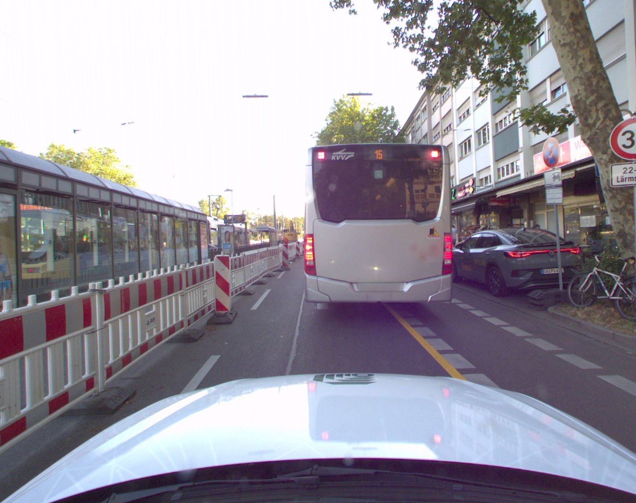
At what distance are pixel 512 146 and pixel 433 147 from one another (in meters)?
16.4

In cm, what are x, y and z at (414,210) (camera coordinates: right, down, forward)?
(163, -68, 603)

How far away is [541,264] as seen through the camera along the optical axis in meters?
7.77

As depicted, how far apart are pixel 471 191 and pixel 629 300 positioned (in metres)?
17.2

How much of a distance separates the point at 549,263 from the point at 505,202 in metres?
13.1

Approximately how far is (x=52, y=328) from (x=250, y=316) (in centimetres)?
429

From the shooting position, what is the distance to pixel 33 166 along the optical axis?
6.53 m

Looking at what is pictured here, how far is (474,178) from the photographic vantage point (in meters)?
25.7

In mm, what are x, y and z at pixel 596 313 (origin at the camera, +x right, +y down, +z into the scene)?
(4600, 999, 5895)

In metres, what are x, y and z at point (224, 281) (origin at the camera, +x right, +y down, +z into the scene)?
(-1.72, 0.54, 7.06)

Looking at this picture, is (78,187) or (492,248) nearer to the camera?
(78,187)

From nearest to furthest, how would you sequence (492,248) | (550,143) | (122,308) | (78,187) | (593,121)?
(122,308), (593,121), (550,143), (78,187), (492,248)

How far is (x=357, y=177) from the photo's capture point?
612 centimetres

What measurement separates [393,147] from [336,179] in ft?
3.60

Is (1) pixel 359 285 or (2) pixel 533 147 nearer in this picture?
(1) pixel 359 285

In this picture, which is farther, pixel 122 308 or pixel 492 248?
pixel 492 248

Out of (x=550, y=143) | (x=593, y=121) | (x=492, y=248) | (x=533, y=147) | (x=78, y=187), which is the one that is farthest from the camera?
(x=533, y=147)

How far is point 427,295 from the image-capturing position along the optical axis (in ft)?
20.1

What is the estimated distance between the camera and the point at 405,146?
6.08m

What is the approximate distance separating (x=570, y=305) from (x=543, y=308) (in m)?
0.46

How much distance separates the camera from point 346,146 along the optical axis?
6204 millimetres

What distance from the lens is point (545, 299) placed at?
7.02 m

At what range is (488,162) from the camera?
23.3 meters
